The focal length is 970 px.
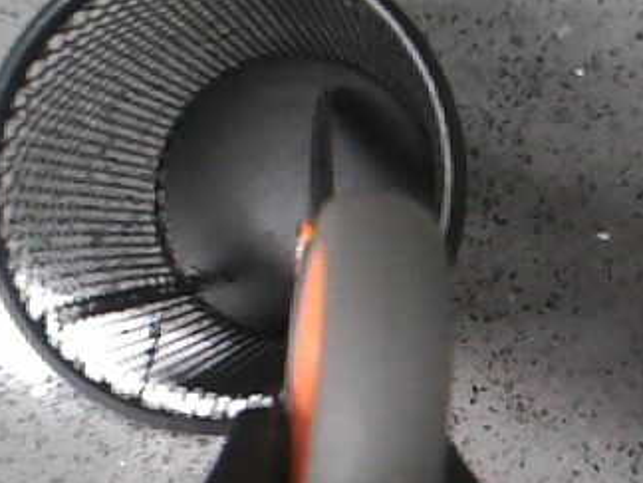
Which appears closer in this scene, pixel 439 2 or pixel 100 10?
pixel 100 10

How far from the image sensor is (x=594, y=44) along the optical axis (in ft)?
0.846

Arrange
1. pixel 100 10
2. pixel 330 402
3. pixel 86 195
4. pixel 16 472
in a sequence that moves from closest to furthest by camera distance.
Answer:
pixel 330 402 → pixel 100 10 → pixel 86 195 → pixel 16 472

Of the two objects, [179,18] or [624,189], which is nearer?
[179,18]

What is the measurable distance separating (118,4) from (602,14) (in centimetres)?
13.5

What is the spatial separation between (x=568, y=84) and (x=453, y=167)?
0.104m

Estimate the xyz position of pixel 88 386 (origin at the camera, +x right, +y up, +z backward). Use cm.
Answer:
(-4.1, -2.5, -17.2)

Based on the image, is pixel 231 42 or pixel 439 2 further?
pixel 439 2

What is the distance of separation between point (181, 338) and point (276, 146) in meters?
0.058

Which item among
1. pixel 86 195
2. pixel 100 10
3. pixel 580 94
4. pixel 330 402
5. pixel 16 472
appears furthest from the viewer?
pixel 16 472

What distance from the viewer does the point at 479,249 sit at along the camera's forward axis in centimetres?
26.1

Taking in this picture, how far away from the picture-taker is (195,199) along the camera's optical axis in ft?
0.878

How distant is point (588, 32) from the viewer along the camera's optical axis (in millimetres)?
258

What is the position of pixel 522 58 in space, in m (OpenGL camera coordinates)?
(0.054, 0.049, -0.260)

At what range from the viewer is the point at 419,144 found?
0.801ft

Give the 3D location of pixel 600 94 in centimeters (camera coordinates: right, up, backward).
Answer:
(7.4, 3.9, -25.7)

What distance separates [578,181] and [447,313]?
194 millimetres

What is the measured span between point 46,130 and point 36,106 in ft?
0.035

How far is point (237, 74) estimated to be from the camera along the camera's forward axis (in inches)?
10.31

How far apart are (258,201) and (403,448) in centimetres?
19.6

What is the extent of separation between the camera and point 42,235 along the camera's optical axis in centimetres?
19.8

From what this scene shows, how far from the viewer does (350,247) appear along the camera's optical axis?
0.076 metres

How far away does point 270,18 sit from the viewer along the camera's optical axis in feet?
0.728
